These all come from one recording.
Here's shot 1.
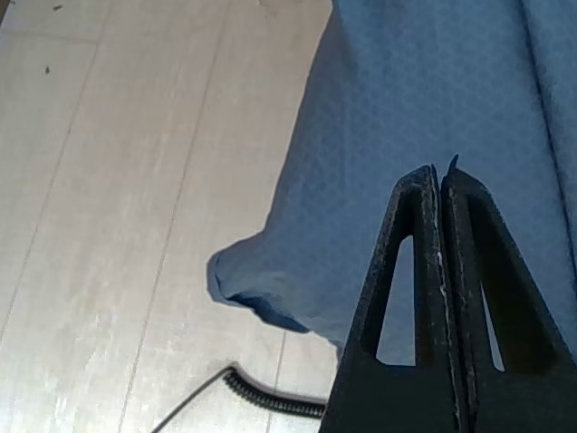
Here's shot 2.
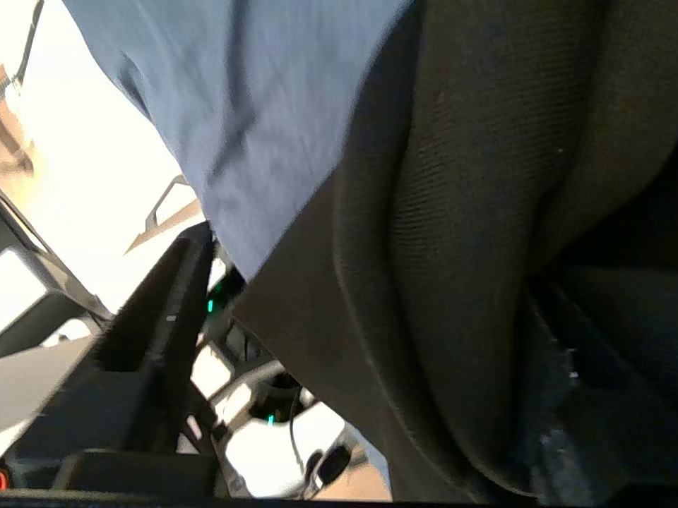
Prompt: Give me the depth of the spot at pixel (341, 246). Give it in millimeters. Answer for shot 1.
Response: 332 mm

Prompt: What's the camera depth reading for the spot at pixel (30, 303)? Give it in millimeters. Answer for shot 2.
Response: 375 mm

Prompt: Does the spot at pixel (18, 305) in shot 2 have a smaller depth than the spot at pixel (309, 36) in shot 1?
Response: Yes

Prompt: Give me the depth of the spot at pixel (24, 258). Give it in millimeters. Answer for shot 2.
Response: 376 mm

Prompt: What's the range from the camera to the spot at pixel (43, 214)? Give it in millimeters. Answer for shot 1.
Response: 975 mm

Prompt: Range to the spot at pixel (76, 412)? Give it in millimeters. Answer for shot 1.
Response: 890 mm

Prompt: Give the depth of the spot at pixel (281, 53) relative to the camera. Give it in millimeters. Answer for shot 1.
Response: 981 mm

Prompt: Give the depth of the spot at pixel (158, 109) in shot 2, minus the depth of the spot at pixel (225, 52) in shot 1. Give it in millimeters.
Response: -726 mm

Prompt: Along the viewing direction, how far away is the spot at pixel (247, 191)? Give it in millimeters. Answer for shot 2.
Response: 263 mm

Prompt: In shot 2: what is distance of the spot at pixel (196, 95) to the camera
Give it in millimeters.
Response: 254 mm

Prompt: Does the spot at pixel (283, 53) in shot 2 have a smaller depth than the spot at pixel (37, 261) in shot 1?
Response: Yes

